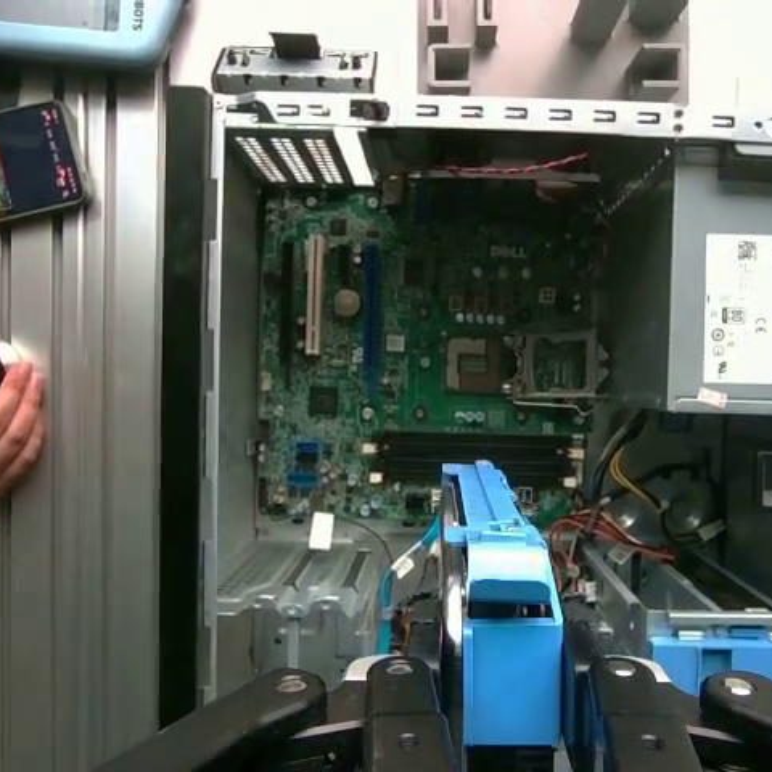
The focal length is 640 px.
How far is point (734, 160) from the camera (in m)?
0.320
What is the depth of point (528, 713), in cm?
13.1
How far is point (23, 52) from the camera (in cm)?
45.1
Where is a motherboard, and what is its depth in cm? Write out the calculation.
Pixel: (428, 341)
Endpoints: (261, 351), (602, 351)
Size in pixels = 602 - 261 = 341 px
Actual size ~ 24.7 cm
Depth = focal length * actual size / size in pixels = 640 * 24.7 / 341 = 46.4 cm
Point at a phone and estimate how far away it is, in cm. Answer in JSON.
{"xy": [7, 164], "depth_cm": 46.8}
